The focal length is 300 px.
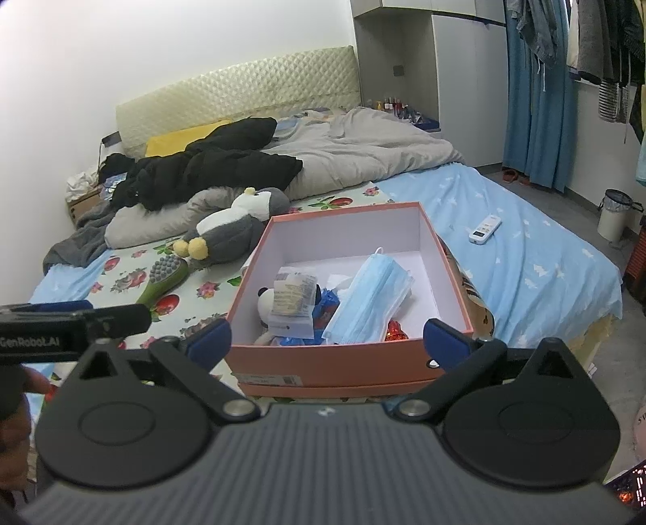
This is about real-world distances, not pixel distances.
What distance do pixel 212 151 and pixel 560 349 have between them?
1001 mm

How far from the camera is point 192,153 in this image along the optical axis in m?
1.02

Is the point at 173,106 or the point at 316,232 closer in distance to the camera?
the point at 316,232

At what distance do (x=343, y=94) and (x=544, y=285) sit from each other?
197.8 cm

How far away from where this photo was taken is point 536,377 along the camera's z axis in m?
0.06

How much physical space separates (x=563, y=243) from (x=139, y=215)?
4.266 feet

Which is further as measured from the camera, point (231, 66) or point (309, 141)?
point (231, 66)

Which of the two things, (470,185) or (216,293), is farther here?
(470,185)

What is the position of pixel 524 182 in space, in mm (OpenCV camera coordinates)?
(1610, -558, 2022)

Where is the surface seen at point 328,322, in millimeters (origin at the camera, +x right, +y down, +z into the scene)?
(1, 113, 472)

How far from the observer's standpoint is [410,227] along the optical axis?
1.968 ft

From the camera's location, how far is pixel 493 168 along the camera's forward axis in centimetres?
220.1

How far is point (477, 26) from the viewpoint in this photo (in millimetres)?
1493

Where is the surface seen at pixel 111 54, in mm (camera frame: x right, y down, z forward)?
(-1597, -1457, 1413)

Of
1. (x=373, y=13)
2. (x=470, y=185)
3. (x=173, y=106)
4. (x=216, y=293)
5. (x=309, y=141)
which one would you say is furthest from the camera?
(x=173, y=106)

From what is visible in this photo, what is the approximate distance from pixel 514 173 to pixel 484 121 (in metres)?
0.55

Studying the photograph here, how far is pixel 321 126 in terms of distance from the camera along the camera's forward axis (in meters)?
1.29

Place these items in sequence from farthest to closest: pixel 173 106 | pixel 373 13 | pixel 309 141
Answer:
pixel 173 106 → pixel 373 13 → pixel 309 141

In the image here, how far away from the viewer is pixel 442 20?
1441 millimetres

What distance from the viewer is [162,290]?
2.062ft

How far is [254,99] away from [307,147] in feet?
3.69

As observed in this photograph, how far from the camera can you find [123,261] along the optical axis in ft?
2.55

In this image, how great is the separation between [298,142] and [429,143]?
0.53 meters
